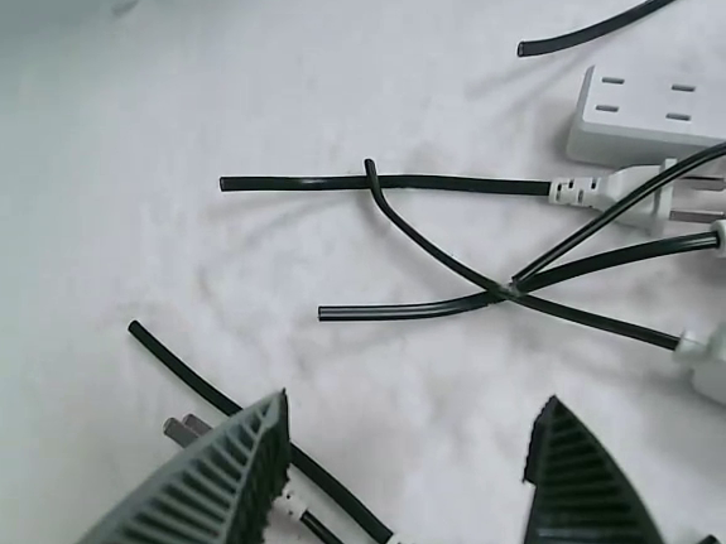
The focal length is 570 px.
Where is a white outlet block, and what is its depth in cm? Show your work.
Position in the image: (634, 119)
Edge pixels: (644, 163), (653, 74)
Apparent size = sqrt((653 - 644)^2 + (163 - 74)^2) = 89 px
Real size ≈ 2.9 cm
Distance = focal length * real size / apparent size = 570 * 2.9 / 89 = 18.6 cm
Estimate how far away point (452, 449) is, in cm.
18.0
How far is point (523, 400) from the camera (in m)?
0.180
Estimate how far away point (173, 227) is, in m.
0.245
